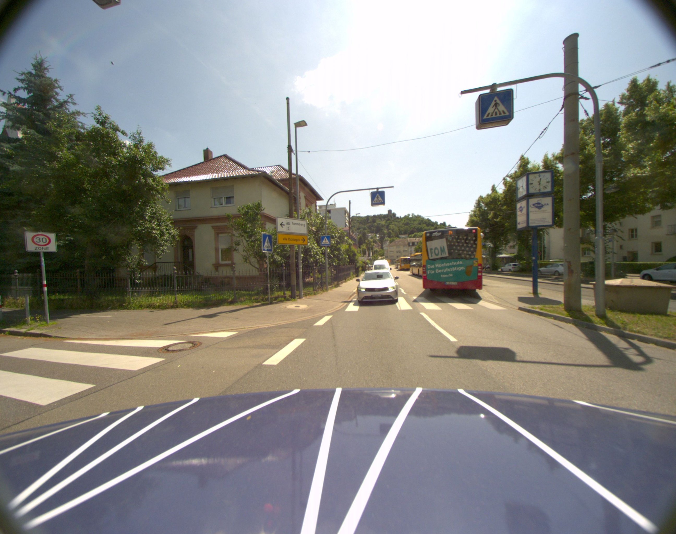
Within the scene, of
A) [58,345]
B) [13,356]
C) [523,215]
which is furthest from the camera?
[523,215]

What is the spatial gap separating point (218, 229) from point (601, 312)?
1811 centimetres

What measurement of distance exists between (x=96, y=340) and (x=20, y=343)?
2.23 metres

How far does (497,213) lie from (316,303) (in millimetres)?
35472

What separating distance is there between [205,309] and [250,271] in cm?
594

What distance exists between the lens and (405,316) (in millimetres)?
7867

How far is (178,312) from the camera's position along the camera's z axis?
30.5ft

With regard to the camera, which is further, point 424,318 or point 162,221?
point 162,221

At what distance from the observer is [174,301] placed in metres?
10.3

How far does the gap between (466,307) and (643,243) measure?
36.0 metres

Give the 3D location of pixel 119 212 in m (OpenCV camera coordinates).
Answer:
(-9.70, -2.54, 10.49)

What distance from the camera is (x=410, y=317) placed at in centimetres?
780

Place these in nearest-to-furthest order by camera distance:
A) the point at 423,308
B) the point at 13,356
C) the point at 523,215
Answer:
the point at 13,356
the point at 423,308
the point at 523,215

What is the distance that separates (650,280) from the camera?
16.5 metres

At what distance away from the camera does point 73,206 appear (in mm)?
10181

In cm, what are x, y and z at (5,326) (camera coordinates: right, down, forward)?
(-1110, 188, 789)

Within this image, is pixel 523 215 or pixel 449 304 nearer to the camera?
pixel 449 304

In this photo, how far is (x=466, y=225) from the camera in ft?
151

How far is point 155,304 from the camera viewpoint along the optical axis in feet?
31.8

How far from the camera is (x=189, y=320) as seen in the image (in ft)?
26.7

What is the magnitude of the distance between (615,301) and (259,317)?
35.2 ft

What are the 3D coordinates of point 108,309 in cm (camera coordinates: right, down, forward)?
(-962, 164, 988)

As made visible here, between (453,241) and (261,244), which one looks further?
(261,244)
